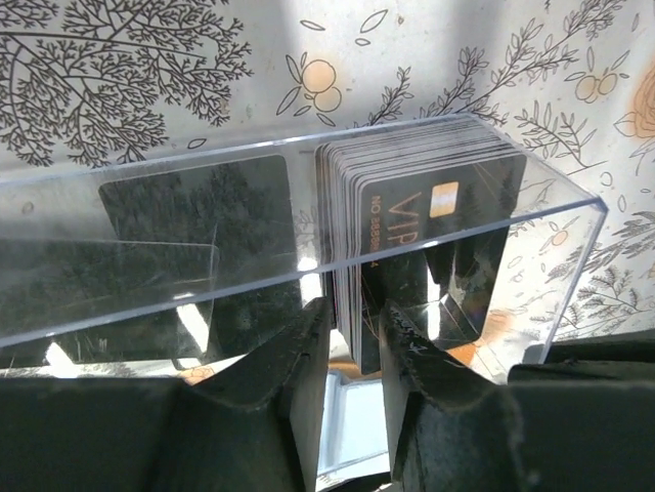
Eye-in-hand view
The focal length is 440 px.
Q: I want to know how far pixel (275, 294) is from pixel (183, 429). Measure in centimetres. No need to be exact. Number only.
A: 14
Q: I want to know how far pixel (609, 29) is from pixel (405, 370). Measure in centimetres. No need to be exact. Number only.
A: 15
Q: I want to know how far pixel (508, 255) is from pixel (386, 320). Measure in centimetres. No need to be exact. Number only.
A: 11
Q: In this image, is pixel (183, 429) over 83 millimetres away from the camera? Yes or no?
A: no
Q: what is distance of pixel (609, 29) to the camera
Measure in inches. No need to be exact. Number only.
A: 6
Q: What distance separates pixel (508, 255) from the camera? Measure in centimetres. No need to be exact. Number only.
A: 21
